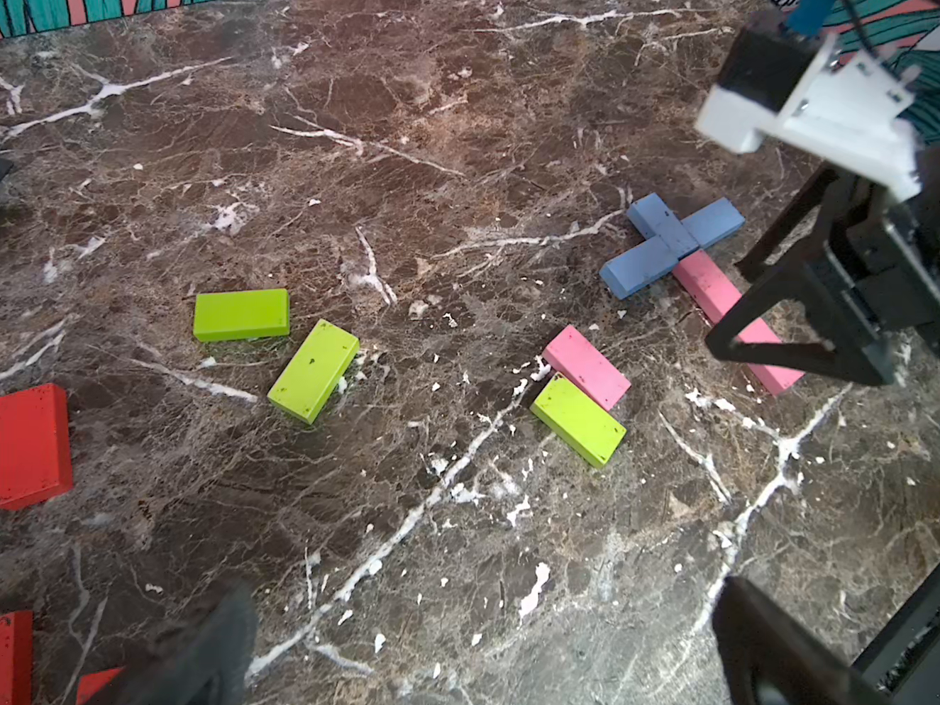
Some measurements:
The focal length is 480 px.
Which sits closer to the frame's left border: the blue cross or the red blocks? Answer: the red blocks
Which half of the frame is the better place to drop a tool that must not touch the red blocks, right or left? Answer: right
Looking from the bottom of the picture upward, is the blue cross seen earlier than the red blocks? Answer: no
